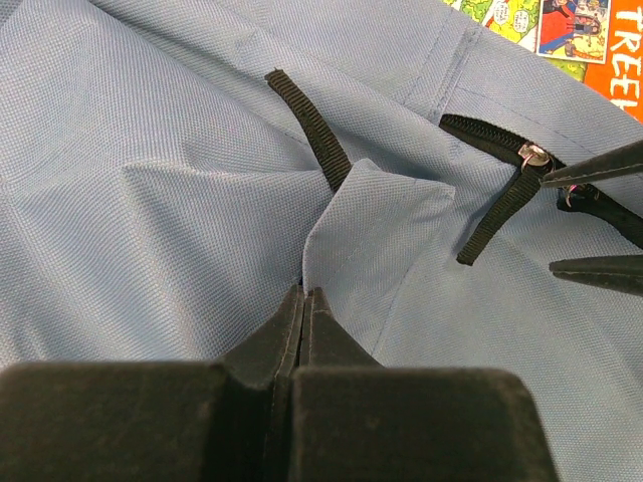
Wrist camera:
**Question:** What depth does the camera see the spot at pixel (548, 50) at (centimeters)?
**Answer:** 19.7 centimetres

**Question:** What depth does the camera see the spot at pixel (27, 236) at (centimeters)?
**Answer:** 14.9 centimetres

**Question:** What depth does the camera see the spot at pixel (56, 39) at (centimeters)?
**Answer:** 15.2 centimetres

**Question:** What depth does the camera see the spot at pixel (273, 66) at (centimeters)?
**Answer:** 15.2 centimetres

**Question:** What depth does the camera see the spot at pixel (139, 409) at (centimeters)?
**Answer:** 3.2 centimetres

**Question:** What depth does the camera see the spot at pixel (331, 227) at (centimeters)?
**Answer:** 13.7 centimetres

